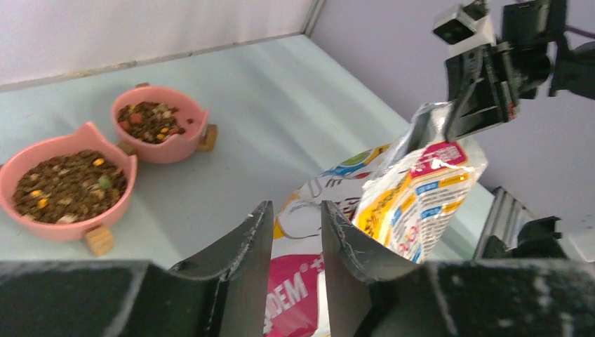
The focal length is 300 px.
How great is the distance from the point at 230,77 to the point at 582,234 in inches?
26.80

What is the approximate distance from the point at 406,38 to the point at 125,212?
2.505 ft

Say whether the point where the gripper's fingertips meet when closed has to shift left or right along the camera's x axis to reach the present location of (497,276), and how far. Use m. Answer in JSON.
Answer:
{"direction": "right", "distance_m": 0.023}

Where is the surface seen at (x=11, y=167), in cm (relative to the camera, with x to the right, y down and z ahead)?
(-31.7, -0.1, 32.9)

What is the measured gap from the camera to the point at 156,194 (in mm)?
427

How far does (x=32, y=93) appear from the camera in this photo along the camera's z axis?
1.476 feet

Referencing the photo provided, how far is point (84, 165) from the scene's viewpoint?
37.5 centimetres

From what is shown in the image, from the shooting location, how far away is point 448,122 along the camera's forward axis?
1.197 feet

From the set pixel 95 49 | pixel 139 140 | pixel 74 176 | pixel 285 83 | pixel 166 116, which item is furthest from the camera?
pixel 285 83

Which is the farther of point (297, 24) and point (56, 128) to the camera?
point (297, 24)

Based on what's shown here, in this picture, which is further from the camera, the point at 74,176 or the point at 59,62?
the point at 59,62

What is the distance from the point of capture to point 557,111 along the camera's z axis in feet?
2.19

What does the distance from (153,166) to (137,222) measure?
9.6cm

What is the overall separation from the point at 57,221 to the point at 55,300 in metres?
0.38

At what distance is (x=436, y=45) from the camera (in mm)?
759

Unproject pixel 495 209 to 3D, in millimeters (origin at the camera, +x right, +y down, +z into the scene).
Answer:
(478, 100, 733)

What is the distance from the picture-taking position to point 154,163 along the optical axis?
45.6 cm

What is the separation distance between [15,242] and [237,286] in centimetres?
40.8

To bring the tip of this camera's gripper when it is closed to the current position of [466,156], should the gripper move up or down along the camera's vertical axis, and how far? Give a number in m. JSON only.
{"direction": "up", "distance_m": 0.034}

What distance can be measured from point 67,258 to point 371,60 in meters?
0.83

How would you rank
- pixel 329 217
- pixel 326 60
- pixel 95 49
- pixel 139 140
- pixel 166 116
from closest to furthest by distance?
pixel 329 217 < pixel 139 140 < pixel 166 116 < pixel 95 49 < pixel 326 60

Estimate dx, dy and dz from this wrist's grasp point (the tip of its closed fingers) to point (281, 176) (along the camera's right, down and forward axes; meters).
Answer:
(-0.032, -0.005, 0.387)

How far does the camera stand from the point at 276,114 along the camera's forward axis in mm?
637

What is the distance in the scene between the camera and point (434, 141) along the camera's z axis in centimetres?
35.4

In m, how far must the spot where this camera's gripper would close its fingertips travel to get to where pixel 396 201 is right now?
0.19

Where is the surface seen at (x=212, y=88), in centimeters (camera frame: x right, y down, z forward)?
(-17.6, -16.4, 61.3)

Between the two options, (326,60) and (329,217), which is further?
(326,60)
